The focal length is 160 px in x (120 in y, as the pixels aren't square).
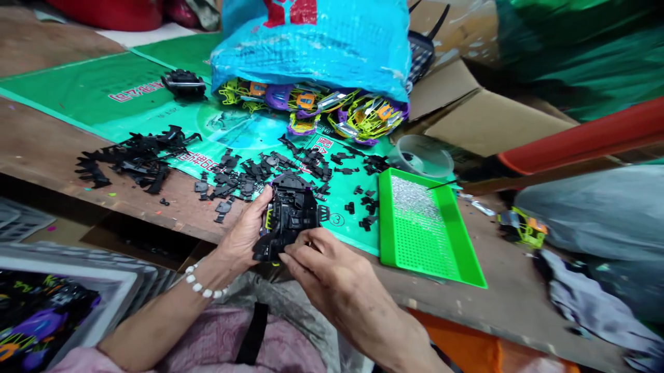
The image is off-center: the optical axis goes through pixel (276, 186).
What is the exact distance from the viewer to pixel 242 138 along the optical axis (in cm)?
34.7

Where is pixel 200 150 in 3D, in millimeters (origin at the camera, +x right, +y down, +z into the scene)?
(-145, -91, 308)

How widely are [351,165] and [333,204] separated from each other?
5.57 inches

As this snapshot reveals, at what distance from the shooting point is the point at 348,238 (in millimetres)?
274

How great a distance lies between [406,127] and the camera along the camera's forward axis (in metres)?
0.408

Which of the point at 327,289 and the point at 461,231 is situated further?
the point at 461,231

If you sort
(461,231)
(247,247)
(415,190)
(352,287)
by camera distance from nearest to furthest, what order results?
(352,287) → (247,247) → (461,231) → (415,190)

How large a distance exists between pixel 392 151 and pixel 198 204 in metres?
0.473

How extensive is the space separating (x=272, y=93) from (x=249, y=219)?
0.344 metres

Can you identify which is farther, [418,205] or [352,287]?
[418,205]

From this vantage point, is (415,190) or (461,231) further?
(415,190)

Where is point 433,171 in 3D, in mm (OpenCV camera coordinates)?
(400, -49, 413)

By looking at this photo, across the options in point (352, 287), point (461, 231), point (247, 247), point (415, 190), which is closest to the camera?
point (352, 287)

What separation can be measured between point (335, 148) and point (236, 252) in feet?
1.174

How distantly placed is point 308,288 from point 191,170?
0.268m

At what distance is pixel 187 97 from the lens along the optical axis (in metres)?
0.378

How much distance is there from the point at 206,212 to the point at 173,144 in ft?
0.532

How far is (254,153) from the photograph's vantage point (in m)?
0.328

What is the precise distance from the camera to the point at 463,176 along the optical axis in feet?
0.764

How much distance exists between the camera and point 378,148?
1.333 ft

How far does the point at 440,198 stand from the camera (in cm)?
35.7

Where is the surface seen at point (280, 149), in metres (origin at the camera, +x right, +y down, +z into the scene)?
(0.008, -0.106, 0.352)

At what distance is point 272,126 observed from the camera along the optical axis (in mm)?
387
